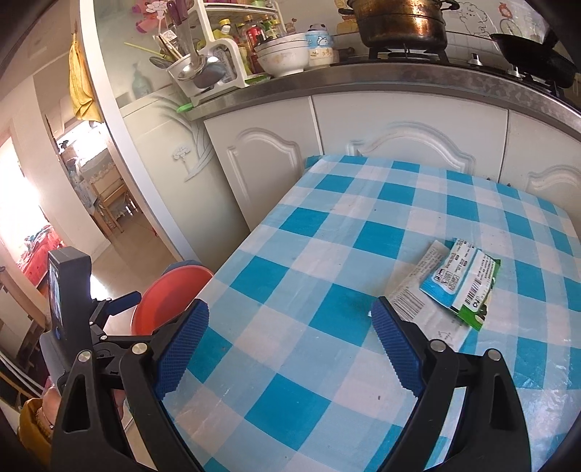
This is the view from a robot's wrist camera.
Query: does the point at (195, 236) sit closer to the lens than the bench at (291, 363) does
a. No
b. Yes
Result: a. No
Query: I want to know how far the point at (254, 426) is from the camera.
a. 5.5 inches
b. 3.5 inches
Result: a. 5.5 inches
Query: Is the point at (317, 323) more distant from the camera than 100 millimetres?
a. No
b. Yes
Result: b. Yes
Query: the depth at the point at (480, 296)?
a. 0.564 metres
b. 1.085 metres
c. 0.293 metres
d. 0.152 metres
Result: d. 0.152 metres
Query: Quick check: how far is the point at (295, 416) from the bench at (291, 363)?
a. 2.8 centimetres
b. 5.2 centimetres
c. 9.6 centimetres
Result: b. 5.2 centimetres
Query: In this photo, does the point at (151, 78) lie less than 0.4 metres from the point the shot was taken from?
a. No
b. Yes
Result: a. No
